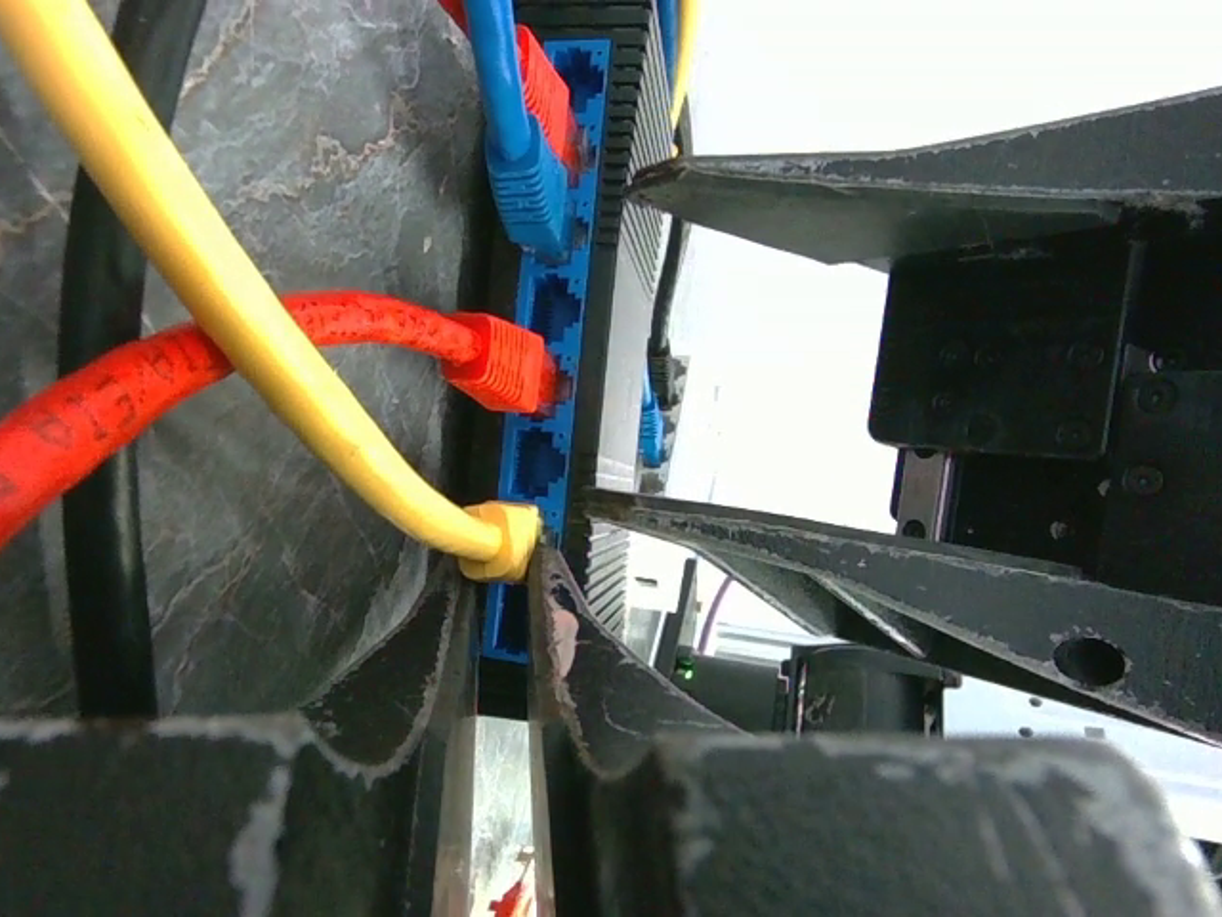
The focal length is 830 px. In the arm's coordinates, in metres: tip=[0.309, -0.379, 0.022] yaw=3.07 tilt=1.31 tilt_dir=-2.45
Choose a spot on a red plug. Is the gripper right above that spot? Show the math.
Red plug: pixel (506, 377)
Going straight down, the gripper lands at: (500, 564)
Gap right in the picture ≈ -0.011 m
Gap up in the picture ≈ 0.034 m
Picture right, in the arm's axes = (cos(yaw), sin(yaw)) = (cos(3.07), sin(3.07)) = (-0.997, 0.072)
Picture up, in the arm's axes = (-sin(yaw), cos(yaw)) = (-0.072, -0.997)
Move = gap right × picture right + gap up × picture up = -0.011 × (-0.997, 0.072) + 0.034 × (-0.072, -0.997) = (0.009, -0.035) m
Goal = tip + move = (0.309, -0.379) + (0.009, -0.035) = (0.318, -0.414) m
Length of the move = √(0.009² + (-0.035)²) = 0.036 m
Lined up (within 0.02 m)? 0.036 ≥ 0.02, so no
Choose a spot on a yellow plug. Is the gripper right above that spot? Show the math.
Yellow plug: pixel (512, 516)
Going straight down, the gripper lands at: (500, 564)
Gap right in the picture ≈ -0.016 m
Gap up in the picture ≈ 0.013 m
Picture right, in the arm's axes = (cos(yaw), sin(yaw)) = (cos(3.07), sin(3.07)) = (-0.997, 0.072)
Picture up, in the arm's axes = (-sin(yaw), cos(yaw)) = (-0.072, -0.997)
Move = gap right × picture right + gap up × picture up = -0.016 × (-0.997, 0.072) + 0.013 × (-0.072, -0.997) = (0.015, -0.014) m
Goal = tip + move = (0.309, -0.379) + (0.015, -0.014) = (0.324, -0.393) m
Length of the move = √(0.015² + (-0.014)²) = 0.021 m
Lined up (within 0.02 m)? 0.021 ≥ 0.02, so no
